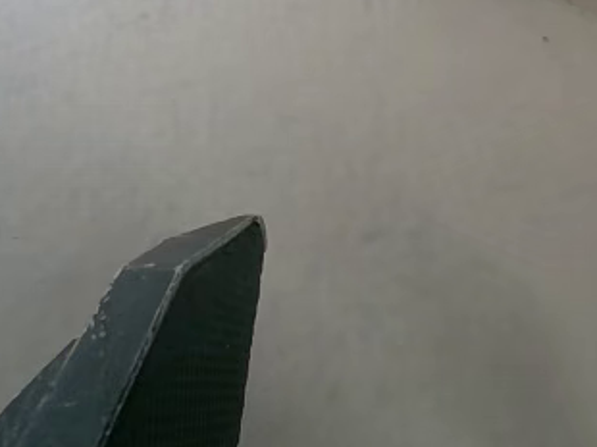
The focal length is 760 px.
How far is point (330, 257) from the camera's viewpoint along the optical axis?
148mm

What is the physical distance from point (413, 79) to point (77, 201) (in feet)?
0.263

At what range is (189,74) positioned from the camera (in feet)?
0.582

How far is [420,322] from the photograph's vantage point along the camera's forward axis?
14.0 cm

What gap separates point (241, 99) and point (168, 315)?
0.351 feet

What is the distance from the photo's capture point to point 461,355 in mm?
136

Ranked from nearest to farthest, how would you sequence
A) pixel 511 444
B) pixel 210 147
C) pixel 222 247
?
pixel 222 247
pixel 511 444
pixel 210 147

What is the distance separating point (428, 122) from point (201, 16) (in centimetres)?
6.3

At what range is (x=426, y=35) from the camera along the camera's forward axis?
19.2 cm

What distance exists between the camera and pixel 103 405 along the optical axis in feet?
0.212

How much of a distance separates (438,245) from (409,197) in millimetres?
13

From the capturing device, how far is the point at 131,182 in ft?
0.518

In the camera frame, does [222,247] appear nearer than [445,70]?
Yes

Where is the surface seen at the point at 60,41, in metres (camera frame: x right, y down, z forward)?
(-0.054, -0.042, 0.182)

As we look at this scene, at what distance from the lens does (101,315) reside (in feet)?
0.243

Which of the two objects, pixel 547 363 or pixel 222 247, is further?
pixel 547 363

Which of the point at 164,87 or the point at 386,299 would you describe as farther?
the point at 164,87

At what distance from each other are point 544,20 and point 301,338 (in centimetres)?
11.8

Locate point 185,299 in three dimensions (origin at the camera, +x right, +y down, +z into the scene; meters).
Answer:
(-0.011, 0.007, 0.077)

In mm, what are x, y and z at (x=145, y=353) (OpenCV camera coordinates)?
(-13, 11, 68)

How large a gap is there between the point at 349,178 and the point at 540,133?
0.159 ft

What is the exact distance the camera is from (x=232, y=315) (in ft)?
0.295

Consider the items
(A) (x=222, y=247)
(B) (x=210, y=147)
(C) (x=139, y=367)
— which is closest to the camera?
(C) (x=139, y=367)
